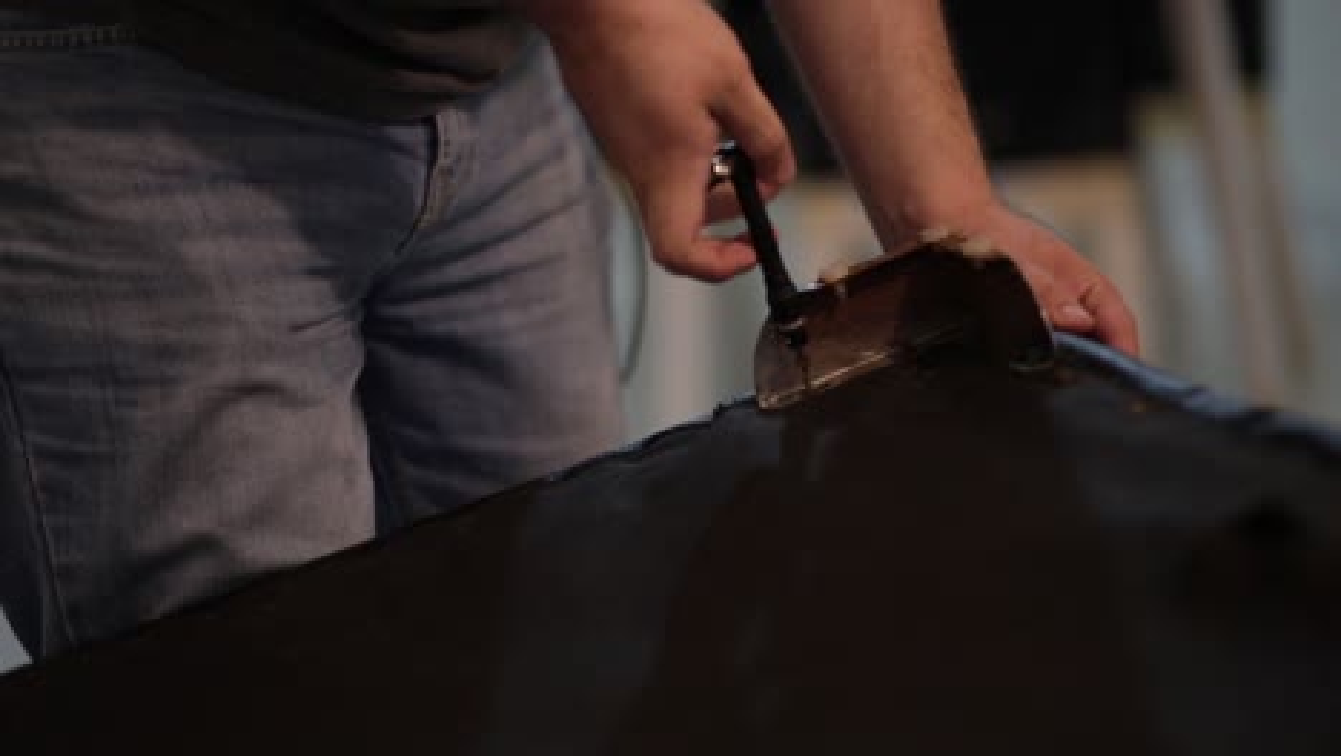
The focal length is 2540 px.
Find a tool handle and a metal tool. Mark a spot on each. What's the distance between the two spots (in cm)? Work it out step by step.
Tool handle: pixel (757, 230), depth ≈ 127.9 cm
Metal tool: pixel (881, 307), depth ≈ 124.9 cm
Difference in the image plane ≈ 7.2 cm
Depth difference = 127.9 - 124.9 = 3.0 cm
Straight-line distance = sqrt(difference in the image plane^2 + depth difference^2) = sqrt(7.2^2 + 3.0^2) = 7.8 cm
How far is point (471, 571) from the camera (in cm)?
118.6
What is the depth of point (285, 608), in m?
1.186
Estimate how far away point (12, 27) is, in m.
1.245
